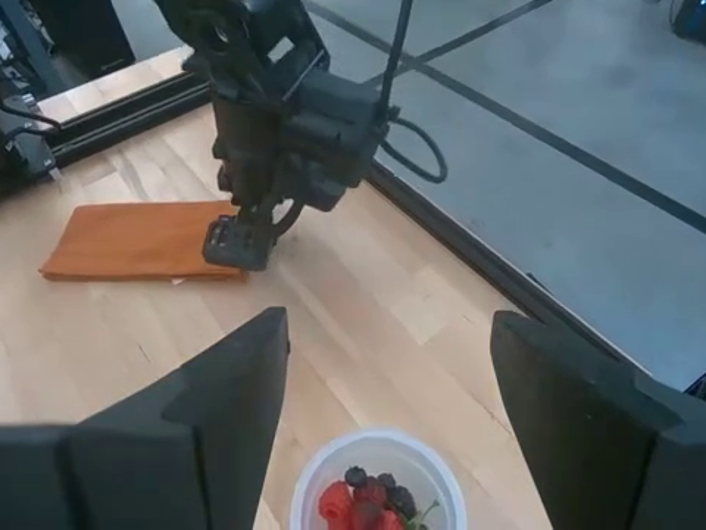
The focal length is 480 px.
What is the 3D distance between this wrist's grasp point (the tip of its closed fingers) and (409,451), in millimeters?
228

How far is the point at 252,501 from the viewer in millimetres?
81

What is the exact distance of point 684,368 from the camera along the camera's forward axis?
1321 millimetres

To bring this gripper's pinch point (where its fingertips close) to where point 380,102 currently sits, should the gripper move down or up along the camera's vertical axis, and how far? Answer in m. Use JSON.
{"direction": "up", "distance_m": 0.137}

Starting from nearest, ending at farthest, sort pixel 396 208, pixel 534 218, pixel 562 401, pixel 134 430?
1. pixel 134 430
2. pixel 562 401
3. pixel 396 208
4. pixel 534 218

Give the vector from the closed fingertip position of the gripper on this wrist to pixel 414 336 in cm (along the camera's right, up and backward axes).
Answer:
(4.9, -5.0, -34.3)

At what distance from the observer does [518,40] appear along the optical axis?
250.1 centimetres

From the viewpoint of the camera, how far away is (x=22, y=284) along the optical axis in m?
0.52

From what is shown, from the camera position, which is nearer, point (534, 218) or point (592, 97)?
point (534, 218)

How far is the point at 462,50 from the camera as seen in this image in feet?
8.11

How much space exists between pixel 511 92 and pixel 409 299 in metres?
2.04

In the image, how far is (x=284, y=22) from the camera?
0.32 meters

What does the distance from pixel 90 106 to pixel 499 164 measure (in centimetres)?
154.5

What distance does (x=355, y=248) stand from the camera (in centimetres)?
52.3

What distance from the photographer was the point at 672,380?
130.2cm

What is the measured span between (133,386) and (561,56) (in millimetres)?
2589

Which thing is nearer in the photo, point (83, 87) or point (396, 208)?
point (396, 208)

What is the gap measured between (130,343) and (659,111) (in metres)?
2.34

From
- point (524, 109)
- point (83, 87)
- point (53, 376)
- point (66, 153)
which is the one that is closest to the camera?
point (53, 376)

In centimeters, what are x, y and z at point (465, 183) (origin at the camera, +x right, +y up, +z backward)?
(43.5, 31.6, -184.1)

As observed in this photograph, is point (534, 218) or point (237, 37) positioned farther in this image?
point (534, 218)

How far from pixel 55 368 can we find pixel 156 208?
0.21 meters

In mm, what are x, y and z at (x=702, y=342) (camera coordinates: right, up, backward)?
(1007, -223, -1367)

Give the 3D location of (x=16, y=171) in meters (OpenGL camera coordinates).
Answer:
(-0.434, 0.121, -0.601)

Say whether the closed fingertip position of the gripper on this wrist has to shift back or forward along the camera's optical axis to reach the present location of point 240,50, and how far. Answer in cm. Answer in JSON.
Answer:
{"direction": "forward", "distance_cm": 19.4}

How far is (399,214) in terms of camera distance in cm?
55.1

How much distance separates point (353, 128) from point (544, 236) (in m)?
1.47
